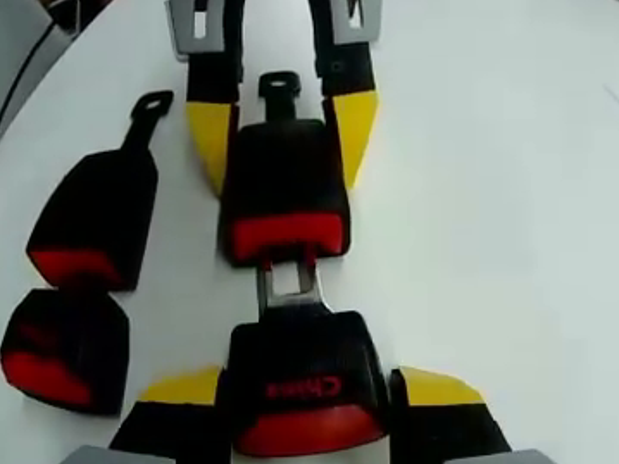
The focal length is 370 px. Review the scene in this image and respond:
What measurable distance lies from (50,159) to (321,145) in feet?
0.63

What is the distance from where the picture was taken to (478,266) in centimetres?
16.1

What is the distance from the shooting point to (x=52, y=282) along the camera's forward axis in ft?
0.44

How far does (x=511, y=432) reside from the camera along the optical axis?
4.52 inches

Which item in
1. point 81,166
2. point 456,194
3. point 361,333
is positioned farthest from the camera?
point 456,194

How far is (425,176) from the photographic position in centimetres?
19.6

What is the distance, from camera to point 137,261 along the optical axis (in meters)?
0.15

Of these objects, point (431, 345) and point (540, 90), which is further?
point (540, 90)

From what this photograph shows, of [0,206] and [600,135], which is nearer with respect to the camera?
[0,206]

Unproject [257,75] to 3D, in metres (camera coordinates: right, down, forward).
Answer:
(-0.038, -0.117, 0.253)

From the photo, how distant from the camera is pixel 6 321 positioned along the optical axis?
137 millimetres

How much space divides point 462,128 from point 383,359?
0.16 m

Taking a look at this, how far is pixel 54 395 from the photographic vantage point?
10.0cm

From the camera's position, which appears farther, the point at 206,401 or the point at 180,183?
the point at 180,183

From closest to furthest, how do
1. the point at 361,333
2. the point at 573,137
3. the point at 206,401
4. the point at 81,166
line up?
the point at 206,401 < the point at 361,333 < the point at 81,166 < the point at 573,137

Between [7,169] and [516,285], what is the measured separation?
1.105 feet

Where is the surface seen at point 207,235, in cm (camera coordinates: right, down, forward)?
(-4.9, 0.2, 17.1)

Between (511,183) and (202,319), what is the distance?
184mm

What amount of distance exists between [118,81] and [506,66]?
34.4cm

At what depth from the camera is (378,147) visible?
8.18 inches

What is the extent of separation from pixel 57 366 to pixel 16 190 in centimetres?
16.3

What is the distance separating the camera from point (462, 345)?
139 millimetres

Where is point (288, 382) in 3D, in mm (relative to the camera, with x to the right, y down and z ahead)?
(-6, 47, 107)
